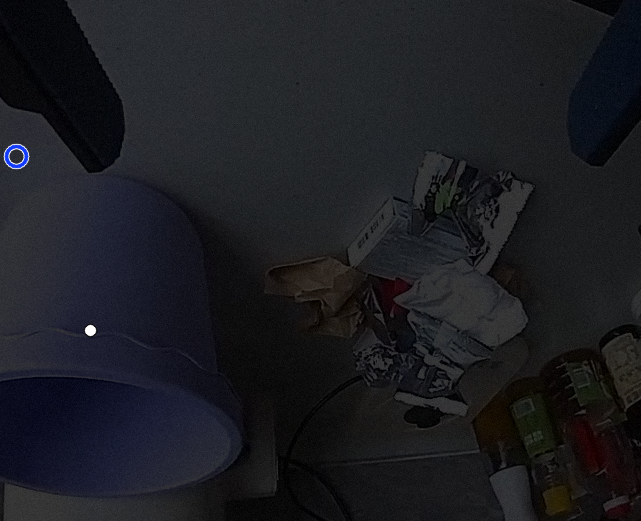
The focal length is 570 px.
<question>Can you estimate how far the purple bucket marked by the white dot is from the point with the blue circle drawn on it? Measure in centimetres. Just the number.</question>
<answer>15.8</answer>
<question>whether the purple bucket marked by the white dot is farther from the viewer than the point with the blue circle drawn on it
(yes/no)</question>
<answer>no</answer>
